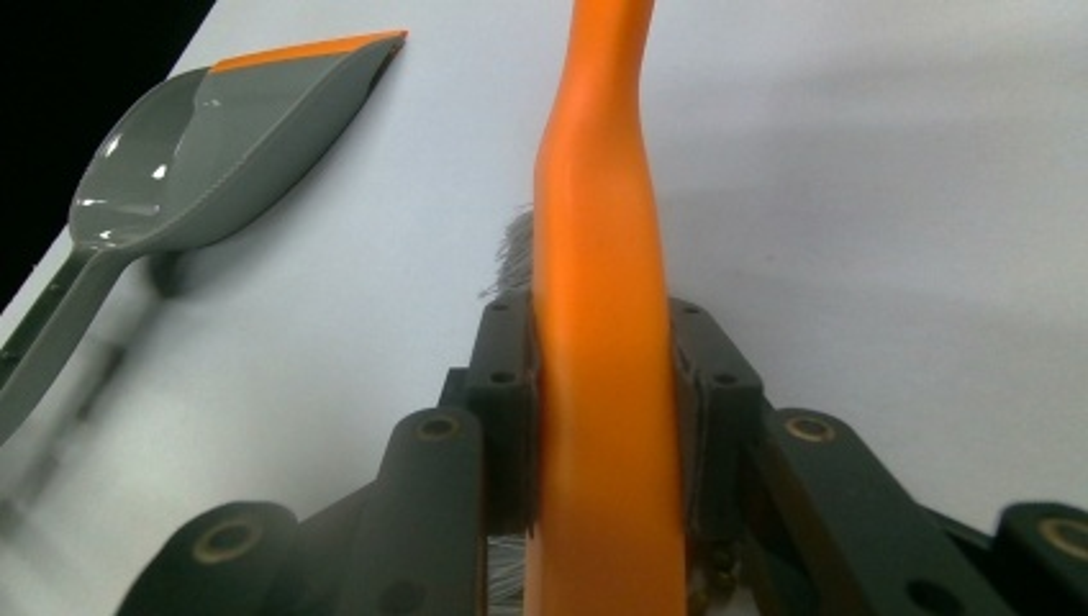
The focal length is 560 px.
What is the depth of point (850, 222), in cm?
12.8
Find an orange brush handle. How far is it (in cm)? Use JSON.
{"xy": [606, 545], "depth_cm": 7.4}
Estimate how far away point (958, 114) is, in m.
0.126
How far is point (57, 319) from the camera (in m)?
0.232
